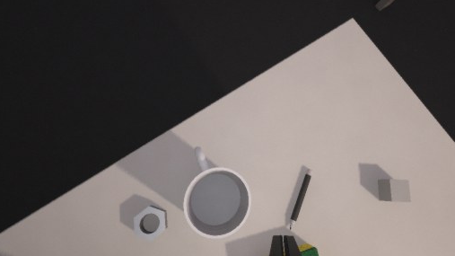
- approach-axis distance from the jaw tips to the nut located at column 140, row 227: 193 mm
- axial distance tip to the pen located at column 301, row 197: 257 mm
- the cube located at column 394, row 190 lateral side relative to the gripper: right
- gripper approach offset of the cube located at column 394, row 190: 266 mm
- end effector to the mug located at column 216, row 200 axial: 236 mm
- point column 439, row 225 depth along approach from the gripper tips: 295 mm
